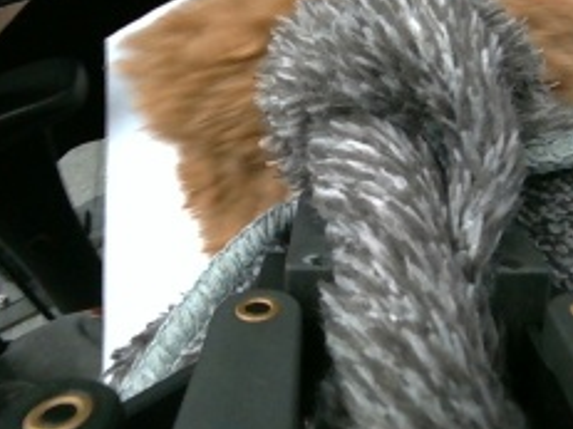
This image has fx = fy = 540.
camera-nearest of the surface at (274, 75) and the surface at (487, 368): the surface at (487, 368)
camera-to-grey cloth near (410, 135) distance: 84 millimetres
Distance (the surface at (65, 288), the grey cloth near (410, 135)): 553 millimetres
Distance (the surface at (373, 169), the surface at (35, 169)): 472 millimetres
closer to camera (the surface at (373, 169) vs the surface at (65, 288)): the surface at (373, 169)
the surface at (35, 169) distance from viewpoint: 491 millimetres
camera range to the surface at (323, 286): 76 millimetres
